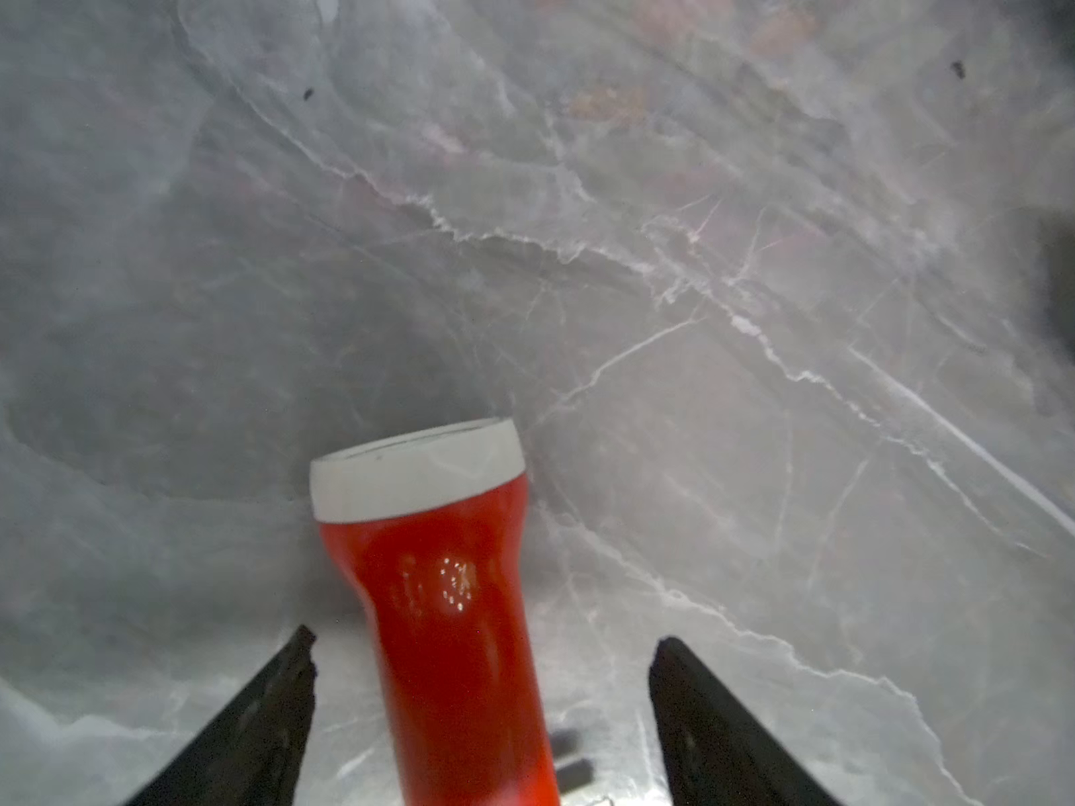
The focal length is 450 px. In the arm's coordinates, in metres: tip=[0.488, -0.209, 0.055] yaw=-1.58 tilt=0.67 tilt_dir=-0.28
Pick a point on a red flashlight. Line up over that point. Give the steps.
Red flashlight: pixel (449, 594)
Spot straight below the gripper: (491, 657)
Error right in the picture ≈ -0.010 m
Error up in the picture ≈ 0.013 m
Picture right, in the arm's axes = (cos(yaw), sin(yaw)) = (cos(-1.58), sin(-1.58)) = (-0.009, -1.000)
Picture up, in the arm's axes = (-sin(yaw), cos(yaw)) = (1.000, -0.009)
Move = error right × picture right + error up × picture up = -0.010 × (-0.009, -1.000) + 0.013 × (1.000, -0.009) = (0.013, 0.010) m
Target = tip + move = (0.488, -0.209) + (0.013, 0.010) = (0.501, -0.199) m
Length of the move = √(0.013² + 0.010²) = 0.016 m
Lined up before moving (within 0.02 m)? 0.016 < 0.02, so yes
